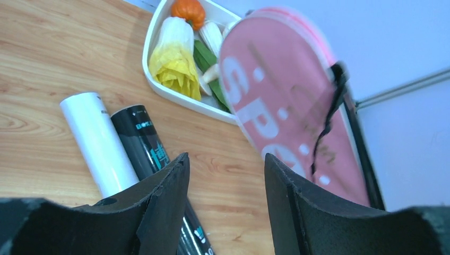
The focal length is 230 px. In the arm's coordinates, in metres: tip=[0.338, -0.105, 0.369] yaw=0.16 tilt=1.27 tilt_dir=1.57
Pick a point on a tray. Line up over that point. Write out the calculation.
Tray: pixel (159, 90)
Spot straight below the gripper: (138, 191)
Gap right in the picture: about 0.006 m
Gap up in the picture: about 0.192 m
Picture right, in the arm's axes = (cos(yaw), sin(yaw)) = (cos(0.16), sin(0.16)) = (0.987, 0.159)
Picture up, in the arm's axes = (-sin(yaw), cos(yaw)) = (-0.159, 0.987)
Move = gap right * picture right + gap up * picture up = 0.006 * (0.987, 0.159) + 0.192 * (-0.159, 0.987) = (-0.025, 0.190) m
New position = tip + move = (0.338, -0.105) + (-0.025, 0.190) = (0.313, 0.085) m
Length of the move = sqrt((-0.025)^2 + 0.190^2) = 0.192 m
Lined up already (within 0.02 m)? 0.192 >= 0.02, so no
